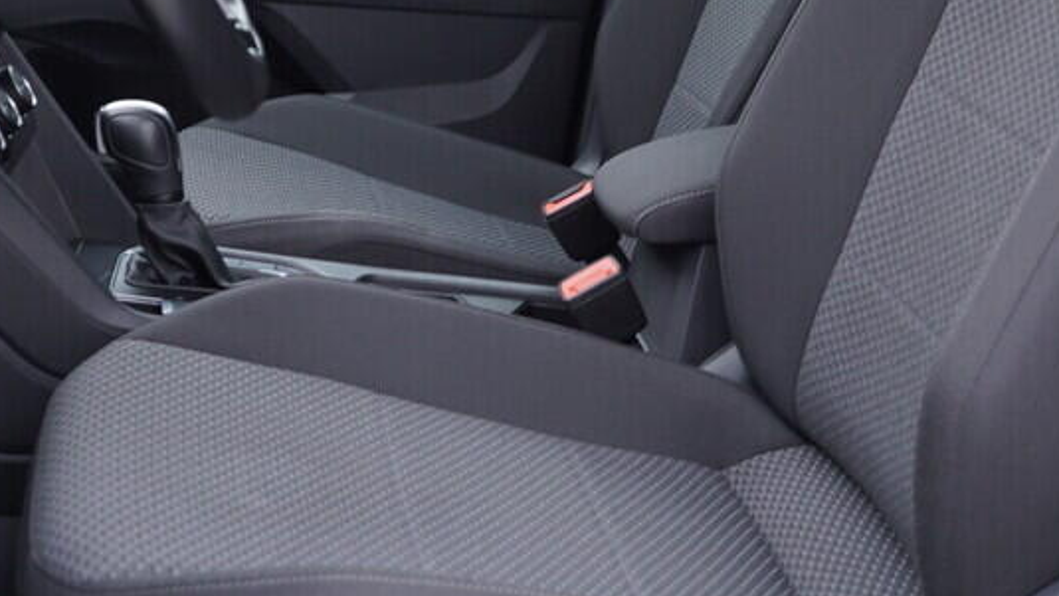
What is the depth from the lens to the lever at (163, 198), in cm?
147.7
